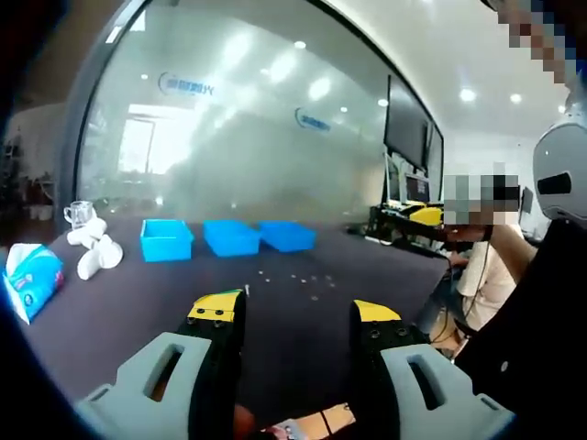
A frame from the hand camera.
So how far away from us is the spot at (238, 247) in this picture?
The depth is 43.7 cm.
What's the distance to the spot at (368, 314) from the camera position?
It's 8.2 cm away.
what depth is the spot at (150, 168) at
The camera is 53.6 cm from the spot at (150, 168).
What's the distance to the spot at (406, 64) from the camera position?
134.6 cm.
